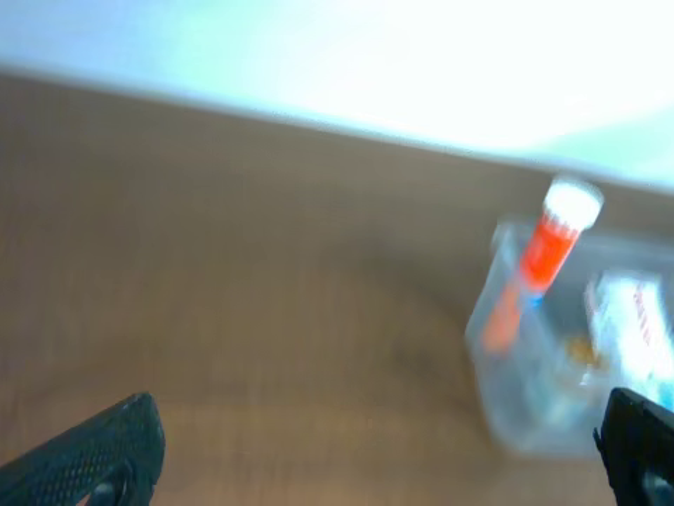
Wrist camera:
Question: Give the lateral move that would center the gripper on the container at [545, 392].
Answer: 9.1 centimetres right.

Question: Lateral offset, tool tip to the white cap?
Answer: 12.0 centimetres right.

Question: Approach-axis distance from fingertips to the white cap, please.
Answer: ~20.6 centimetres.

